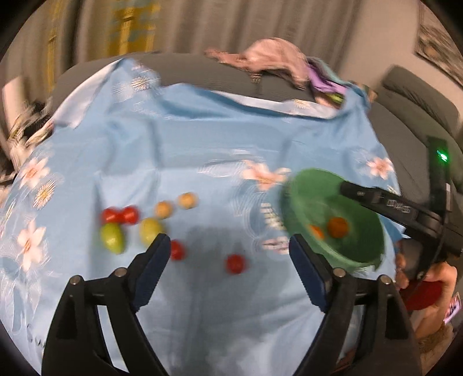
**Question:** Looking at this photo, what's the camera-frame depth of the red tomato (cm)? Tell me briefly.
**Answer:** 21.5 cm or so.

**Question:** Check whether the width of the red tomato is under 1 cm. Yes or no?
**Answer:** No.

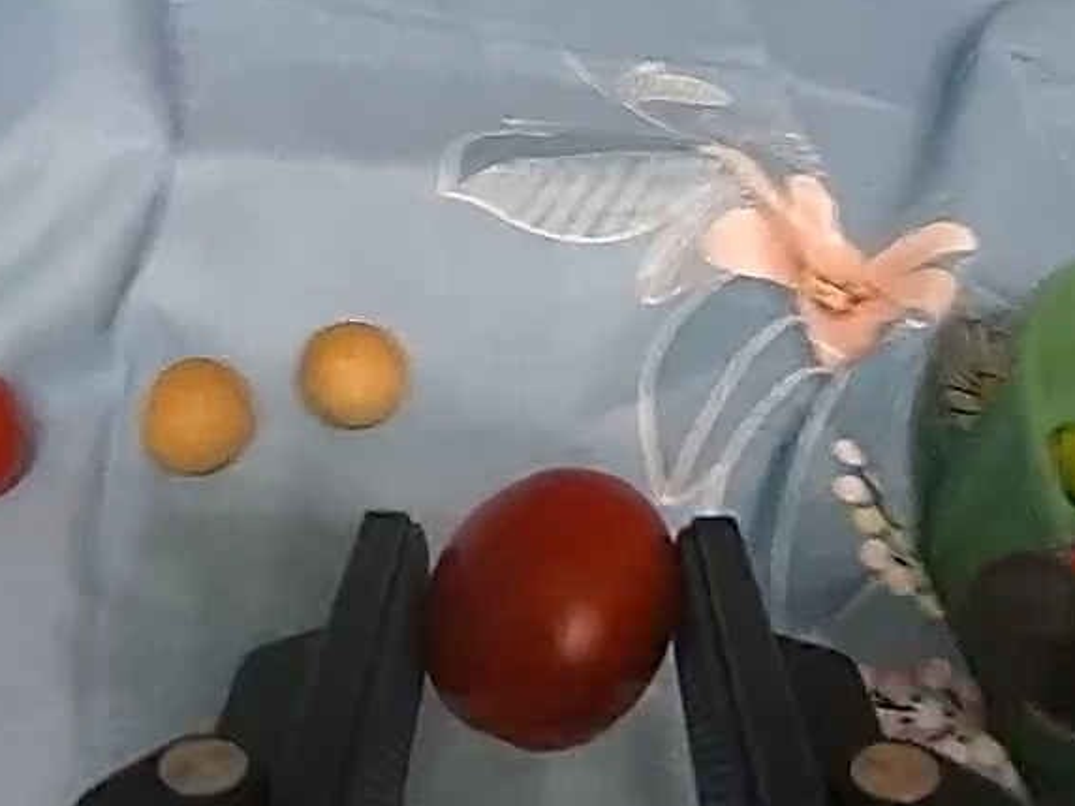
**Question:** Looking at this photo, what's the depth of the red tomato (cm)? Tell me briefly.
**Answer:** 10.9 cm or so.

